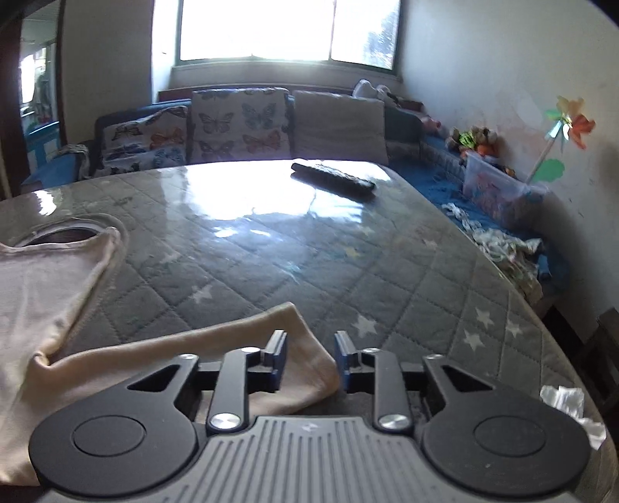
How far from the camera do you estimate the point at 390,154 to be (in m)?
1.80

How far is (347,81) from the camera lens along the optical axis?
2236 millimetres

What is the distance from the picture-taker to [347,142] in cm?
167.4

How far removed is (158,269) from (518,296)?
412 millimetres

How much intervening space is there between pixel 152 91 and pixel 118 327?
80.07 inches

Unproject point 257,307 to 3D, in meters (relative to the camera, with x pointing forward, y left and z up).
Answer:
(0.241, 0.045, -0.034)

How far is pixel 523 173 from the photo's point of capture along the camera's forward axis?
1.18 meters

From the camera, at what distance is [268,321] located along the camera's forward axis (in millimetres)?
182

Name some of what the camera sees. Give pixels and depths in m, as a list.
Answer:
- black remote (333, 180): 0.478 m
- grey quilted star-patterned mattress (387, 279): 0.288 m

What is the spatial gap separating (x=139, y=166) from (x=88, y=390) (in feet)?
5.40

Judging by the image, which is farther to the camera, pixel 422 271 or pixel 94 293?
pixel 422 271

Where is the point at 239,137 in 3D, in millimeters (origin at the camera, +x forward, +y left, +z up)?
(1563, 418, 780)

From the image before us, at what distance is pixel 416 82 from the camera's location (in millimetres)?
2042

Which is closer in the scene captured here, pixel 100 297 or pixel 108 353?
pixel 108 353

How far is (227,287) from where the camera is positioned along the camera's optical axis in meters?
0.26

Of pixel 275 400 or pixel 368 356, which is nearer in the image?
pixel 368 356

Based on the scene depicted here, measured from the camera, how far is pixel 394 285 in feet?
0.92

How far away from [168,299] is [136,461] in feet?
0.73
